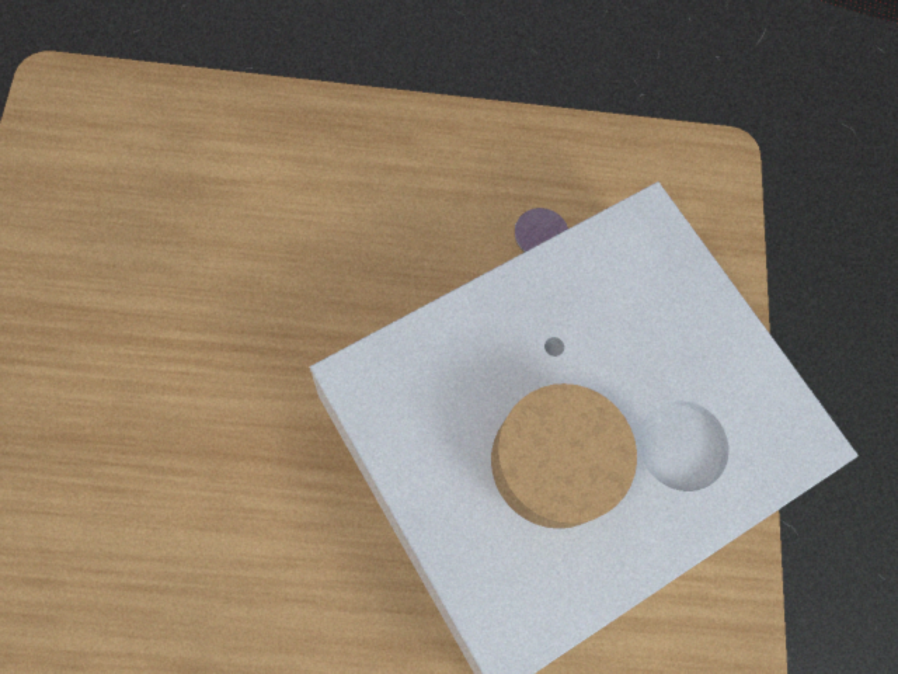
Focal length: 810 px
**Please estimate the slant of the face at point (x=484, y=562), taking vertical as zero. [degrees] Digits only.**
90

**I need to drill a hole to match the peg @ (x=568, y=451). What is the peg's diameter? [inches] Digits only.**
1.9

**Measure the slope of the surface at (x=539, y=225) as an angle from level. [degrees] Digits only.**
0

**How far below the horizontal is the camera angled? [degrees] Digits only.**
71

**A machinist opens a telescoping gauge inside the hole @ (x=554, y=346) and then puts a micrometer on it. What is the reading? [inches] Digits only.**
0.3

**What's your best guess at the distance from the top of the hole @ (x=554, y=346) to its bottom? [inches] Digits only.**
0.4

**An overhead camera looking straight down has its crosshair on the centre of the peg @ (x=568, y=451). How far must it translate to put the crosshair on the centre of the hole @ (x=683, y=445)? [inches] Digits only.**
1.9

